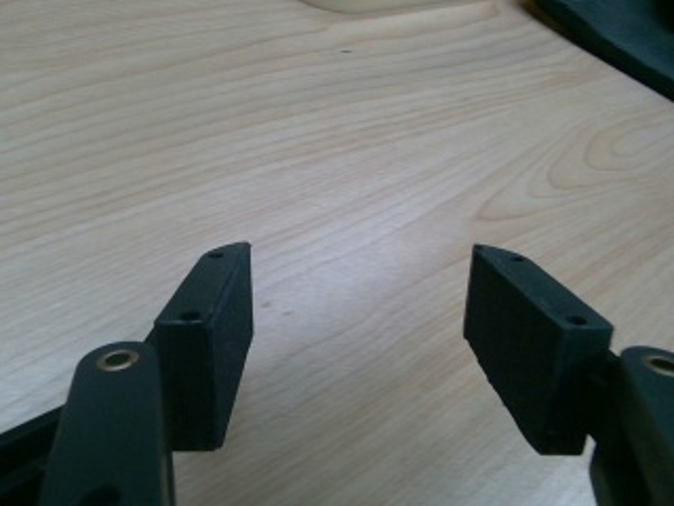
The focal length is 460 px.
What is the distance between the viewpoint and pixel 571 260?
0.174 m

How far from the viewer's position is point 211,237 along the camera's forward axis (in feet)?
0.461

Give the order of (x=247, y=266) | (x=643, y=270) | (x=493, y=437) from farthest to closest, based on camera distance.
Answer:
(x=643, y=270) → (x=493, y=437) → (x=247, y=266)

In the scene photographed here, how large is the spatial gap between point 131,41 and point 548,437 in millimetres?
203

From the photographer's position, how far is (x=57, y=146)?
0.146 metres

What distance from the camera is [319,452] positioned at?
0.112 metres

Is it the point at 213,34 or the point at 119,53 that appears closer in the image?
the point at 119,53

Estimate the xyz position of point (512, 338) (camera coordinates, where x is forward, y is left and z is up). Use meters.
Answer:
(0.084, -0.032, -0.015)

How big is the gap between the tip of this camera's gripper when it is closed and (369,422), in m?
0.037

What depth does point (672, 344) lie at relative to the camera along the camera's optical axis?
0.161m

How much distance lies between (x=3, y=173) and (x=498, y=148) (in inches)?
7.39

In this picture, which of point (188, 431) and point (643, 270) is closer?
point (188, 431)

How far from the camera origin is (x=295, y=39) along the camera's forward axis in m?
0.218

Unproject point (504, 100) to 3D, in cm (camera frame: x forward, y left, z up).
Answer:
(22.9, -8.2, 7.6)

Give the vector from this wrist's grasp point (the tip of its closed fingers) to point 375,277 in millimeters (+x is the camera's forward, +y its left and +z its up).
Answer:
(34, -8, 0)

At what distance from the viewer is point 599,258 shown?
17.8cm

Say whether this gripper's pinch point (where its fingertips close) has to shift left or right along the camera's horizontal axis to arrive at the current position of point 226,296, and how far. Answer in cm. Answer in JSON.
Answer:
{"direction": "left", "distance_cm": 2.3}

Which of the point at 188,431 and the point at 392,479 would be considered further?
the point at 392,479

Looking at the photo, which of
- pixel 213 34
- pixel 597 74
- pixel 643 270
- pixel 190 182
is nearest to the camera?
pixel 190 182

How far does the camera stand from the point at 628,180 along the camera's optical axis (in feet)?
0.699

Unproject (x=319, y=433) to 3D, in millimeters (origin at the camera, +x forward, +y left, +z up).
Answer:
(115, 5, -45)

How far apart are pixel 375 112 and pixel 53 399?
0.157 meters

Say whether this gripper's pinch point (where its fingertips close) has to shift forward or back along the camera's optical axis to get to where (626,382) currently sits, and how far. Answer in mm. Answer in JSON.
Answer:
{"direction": "back", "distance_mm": 50}

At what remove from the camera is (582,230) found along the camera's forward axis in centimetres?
18.5

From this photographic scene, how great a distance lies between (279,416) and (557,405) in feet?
0.219

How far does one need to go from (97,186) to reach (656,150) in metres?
0.254

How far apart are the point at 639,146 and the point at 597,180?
4.8 centimetres
